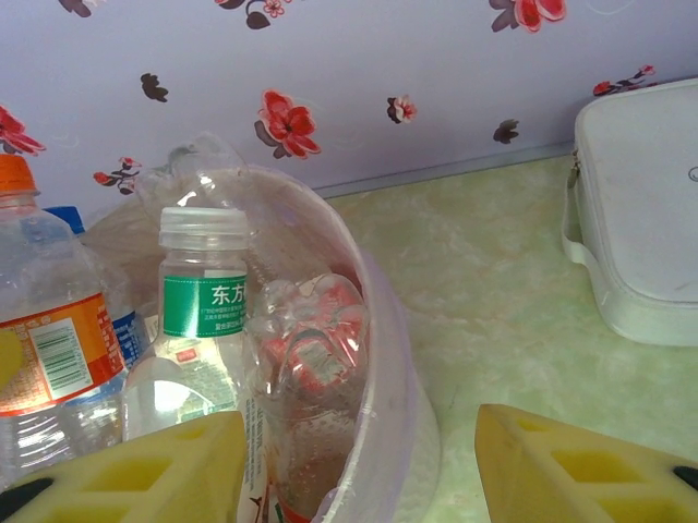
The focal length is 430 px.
distance between the surface at (127, 327) and the white square lidded box @ (644, 218):
42.3 cm
true distance the white-capped bottle @ (204, 282) to the red label @ (311, 349):
7.9 cm
distance camera to the surface at (127, 327):
25.2 cm
sensor-to-red label @ (311, 349) distance:
24.3 cm
the white square lidded box @ (644, 218) depth estimate:
37.8 cm
the surface at (565, 250) or the surface at (363, 85) farther away:
The surface at (363, 85)
shallower of the surface at (189, 371) and the surface at (472, 462):
The surface at (189, 371)
point-to-point distance the surface at (488, 40)–the surface at (565, 250):
24.4 cm
